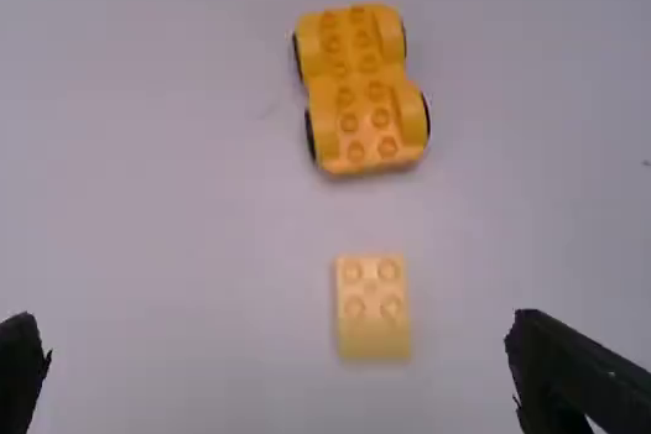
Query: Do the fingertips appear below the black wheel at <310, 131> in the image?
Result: yes
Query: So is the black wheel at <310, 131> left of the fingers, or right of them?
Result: right
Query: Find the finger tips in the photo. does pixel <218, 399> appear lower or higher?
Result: lower
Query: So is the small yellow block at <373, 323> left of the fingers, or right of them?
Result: right
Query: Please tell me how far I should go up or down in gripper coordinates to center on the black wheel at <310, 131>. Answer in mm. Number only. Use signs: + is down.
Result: 20
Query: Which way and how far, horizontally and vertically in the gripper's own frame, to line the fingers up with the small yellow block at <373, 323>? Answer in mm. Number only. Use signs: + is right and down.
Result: [45, 92]
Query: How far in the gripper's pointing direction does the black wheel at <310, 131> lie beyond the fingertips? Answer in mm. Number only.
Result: 157
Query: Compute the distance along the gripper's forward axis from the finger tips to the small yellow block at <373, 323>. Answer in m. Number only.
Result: 0.098
